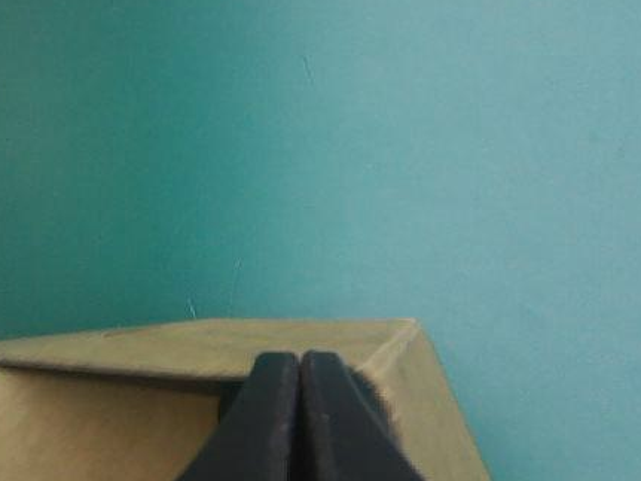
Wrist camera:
[request] how far away is the surface at (333, 157) from the surface at (631, 6)
A. 0.318 m
B. 0.178 m
[reply] B. 0.178 m
[request] the depth at the surface at (534, 273)?
A. 0.547 m
B. 0.377 m
[reply] B. 0.377 m
[request] The surface at (269, 27) vs the surface at (576, 224): is the first one nearer the camera?
A. Yes
B. No
[reply] B. No
[request] Checking: how far is the surface at (595, 180) from my camera right now?
A. 0.193 m
B. 0.383 m
[reply] B. 0.383 m
